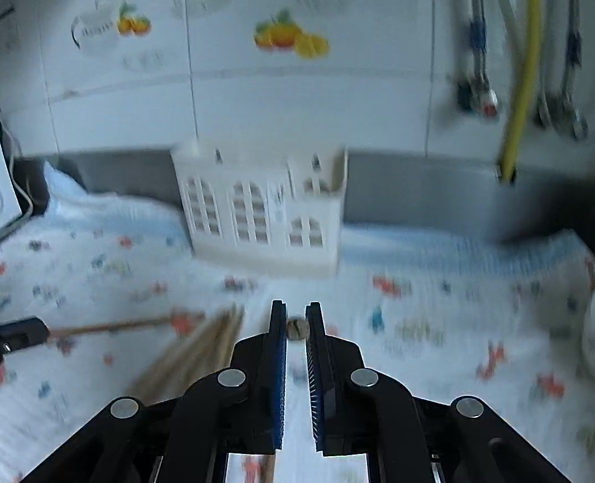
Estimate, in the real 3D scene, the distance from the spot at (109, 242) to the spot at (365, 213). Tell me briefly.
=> My estimate is 38.9 cm.
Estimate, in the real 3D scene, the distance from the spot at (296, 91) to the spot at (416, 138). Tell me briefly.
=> My estimate is 17.4 cm.
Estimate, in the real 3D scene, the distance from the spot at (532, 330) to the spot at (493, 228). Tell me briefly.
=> My estimate is 18.8 cm.
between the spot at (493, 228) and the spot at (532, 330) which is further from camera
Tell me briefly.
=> The spot at (493, 228) is further away.
